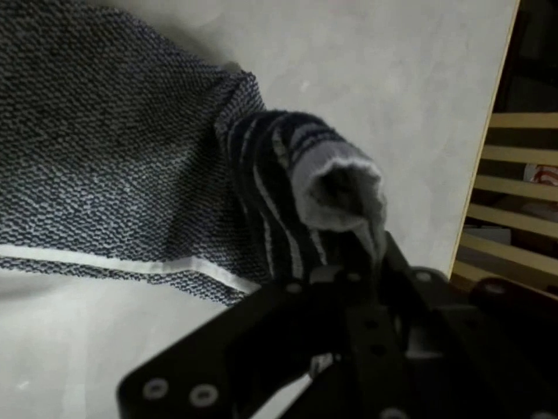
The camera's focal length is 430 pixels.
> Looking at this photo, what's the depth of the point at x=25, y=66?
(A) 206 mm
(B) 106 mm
A
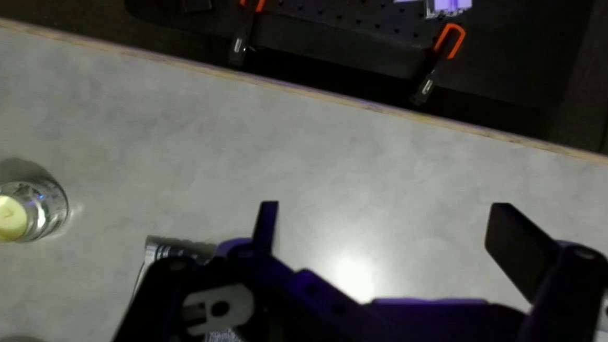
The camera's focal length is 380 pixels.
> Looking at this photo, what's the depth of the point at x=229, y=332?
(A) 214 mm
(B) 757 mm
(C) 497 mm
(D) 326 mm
C
